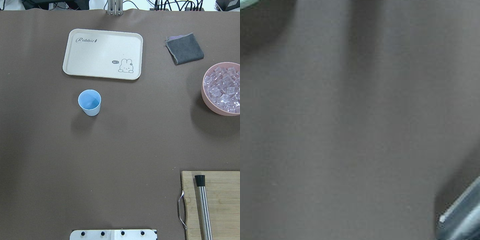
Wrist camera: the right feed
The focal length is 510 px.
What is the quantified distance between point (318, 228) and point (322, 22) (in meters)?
0.161

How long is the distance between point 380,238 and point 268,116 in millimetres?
129

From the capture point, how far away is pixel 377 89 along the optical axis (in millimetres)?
401

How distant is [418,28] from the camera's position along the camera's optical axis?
1.346ft

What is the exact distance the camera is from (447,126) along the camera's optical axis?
40.1cm

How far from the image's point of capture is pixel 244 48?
0.398 meters

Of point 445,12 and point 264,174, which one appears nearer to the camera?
point 264,174

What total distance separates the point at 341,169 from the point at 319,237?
5.5 centimetres

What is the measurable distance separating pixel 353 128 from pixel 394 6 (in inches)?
4.00

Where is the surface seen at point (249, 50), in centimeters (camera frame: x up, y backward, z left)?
(5.5, -39.8, 8.7)

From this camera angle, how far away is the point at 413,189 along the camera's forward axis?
393 millimetres

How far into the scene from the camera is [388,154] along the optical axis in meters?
0.395

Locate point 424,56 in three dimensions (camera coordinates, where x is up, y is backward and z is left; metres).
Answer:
(0.049, -0.408, -0.050)

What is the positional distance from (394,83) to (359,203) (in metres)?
0.097

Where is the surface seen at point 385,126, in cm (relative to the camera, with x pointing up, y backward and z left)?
(-0.5, -39.8, -1.9)

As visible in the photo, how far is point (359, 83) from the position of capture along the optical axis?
0.401 m

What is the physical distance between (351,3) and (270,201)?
0.548ft

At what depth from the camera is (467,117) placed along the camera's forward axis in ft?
1.324

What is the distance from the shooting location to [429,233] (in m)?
0.390
